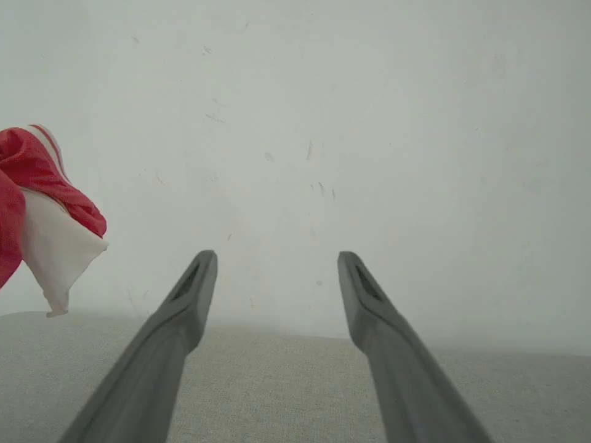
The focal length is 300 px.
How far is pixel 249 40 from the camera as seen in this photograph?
0.427 metres

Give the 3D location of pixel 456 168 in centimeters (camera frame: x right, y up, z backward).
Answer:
(21.6, 7.1, -41.7)

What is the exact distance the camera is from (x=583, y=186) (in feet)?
1.282

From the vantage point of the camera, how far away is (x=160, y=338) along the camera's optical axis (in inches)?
2.78

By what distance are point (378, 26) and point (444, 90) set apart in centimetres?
11.9

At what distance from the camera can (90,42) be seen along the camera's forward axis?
47.2cm

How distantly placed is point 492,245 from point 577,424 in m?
0.220

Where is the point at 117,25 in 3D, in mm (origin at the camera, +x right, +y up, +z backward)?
(-286, 315, -459)

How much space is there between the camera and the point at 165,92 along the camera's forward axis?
0.468 m

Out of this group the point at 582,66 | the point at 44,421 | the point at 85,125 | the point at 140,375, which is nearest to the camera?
the point at 140,375

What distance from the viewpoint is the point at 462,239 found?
0.441m

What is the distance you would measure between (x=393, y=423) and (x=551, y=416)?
354 millimetres

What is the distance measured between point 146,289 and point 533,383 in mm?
622

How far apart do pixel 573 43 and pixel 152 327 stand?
51.8cm

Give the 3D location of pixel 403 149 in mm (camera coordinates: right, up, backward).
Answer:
(148, 99, -423)

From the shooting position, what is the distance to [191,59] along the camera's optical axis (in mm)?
449

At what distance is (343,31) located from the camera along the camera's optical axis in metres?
0.403

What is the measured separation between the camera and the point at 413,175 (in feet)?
1.412

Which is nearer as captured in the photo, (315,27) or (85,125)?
(315,27)

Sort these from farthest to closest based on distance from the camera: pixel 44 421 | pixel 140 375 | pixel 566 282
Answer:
pixel 566 282
pixel 44 421
pixel 140 375

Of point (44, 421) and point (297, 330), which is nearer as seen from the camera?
point (44, 421)

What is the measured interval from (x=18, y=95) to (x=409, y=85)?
68.0 centimetres

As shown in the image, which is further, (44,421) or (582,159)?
(582,159)
